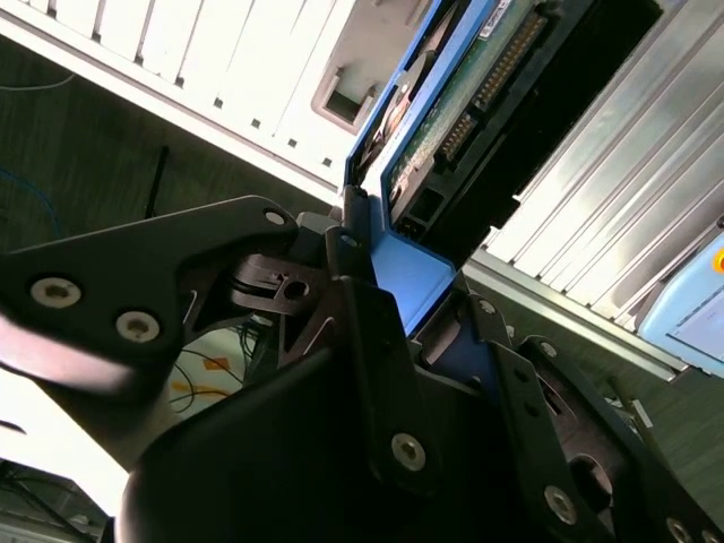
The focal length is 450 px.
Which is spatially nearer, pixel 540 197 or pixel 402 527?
pixel 402 527

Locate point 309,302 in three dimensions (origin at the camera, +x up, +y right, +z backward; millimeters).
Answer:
(-9, -14, -117)

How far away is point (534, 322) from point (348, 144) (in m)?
1.300

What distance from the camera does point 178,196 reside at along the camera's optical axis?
1.371 m

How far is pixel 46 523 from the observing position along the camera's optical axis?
0.854m

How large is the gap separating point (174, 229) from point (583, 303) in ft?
1.789

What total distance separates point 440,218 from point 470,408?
0.189ft

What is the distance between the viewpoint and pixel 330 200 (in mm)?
479

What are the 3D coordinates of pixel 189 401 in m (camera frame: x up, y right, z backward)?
(-0.474, -0.618, -1.603)

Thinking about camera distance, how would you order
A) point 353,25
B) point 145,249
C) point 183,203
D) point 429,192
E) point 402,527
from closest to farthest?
point 402,527 < point 145,249 < point 429,192 < point 353,25 < point 183,203

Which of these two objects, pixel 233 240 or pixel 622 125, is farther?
pixel 622 125

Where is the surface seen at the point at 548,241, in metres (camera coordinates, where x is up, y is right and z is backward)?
(0.031, 0.209, -0.499)

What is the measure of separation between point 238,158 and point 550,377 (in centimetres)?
130.0

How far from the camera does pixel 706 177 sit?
17.89 inches

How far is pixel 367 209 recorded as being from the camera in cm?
15.0

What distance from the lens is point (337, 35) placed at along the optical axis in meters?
0.401

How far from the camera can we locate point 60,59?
1.357ft

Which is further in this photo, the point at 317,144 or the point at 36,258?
the point at 317,144

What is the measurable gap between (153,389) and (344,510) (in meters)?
0.035

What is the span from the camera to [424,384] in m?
0.092

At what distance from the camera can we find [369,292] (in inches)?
3.81

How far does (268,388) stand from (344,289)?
0.029m

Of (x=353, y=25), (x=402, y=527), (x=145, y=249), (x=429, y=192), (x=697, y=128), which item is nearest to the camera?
(x=402, y=527)
